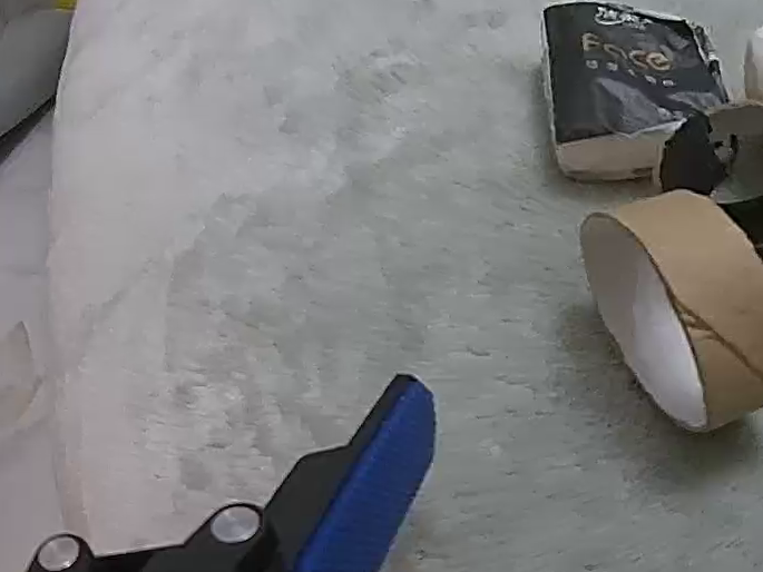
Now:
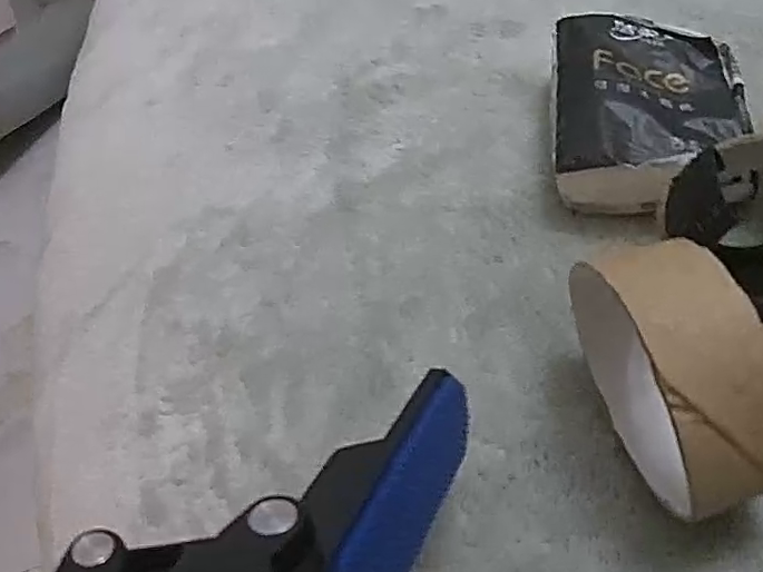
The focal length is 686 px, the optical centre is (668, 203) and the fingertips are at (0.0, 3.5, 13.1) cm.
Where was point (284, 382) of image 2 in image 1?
[317, 347]
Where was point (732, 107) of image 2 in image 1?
[709, 82]
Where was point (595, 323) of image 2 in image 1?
[606, 269]
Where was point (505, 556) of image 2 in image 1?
[541, 481]
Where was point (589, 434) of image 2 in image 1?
[605, 372]
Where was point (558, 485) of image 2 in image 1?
[581, 417]
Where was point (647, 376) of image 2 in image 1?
[660, 306]
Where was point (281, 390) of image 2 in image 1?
[314, 354]
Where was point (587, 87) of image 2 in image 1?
[579, 67]
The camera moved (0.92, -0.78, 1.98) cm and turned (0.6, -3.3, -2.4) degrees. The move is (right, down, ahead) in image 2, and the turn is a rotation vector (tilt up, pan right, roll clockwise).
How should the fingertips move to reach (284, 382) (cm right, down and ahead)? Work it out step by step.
In image 1: (317, 347)
Lens distortion: too large to triangulate
Depth by eye ~ 13.6 cm
Right of the camera ~ -8.8 cm
Down from the camera ~ 4.1 cm
From the fingertips = (right, down, depth) - fingertips = (-8.8, 4.1, 13.6) - (0.0, 3.5, 13.1) = (-8.8, 0.6, 0.5) cm
Would the fingertips close on that exact spot? no
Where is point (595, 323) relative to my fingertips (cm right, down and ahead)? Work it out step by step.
In image 1: (606, 269)
Lens distortion: small
Corrected for the turn = (606, 269) rotated by (-0.6, 3.3, 2.4) degrees = (643, 274)
Shift in y = 274 - 323 = -49 px
Pixels from centre = 274 - 203 = 71 px
Depth = (focal length * move down - pixels from centre * move ahead) / shift = (686 * (-0.78) - 71 * 1.98) / (-49) = (-535.08 - 140.58) / (-49) = -675.66 / (-49) = 13.8 cm
Right of the camera = (x - centre x) * depth / focal length = (595 - 668) * 13.8 / 686 = -1.5 cm
Down from the camera = (y - centre y) * depth / focal length = (323 - 203) * 13.8 / 686 = 2.4 cm
From the fingertips = (right, down, depth) - fingertips = (-1.5, 2.4, 13.8) - (0.0, 3.5, 13.1) = (-1.5, -1.1, 0.7) cm
Would the fingertips close on that exact spot? maybe
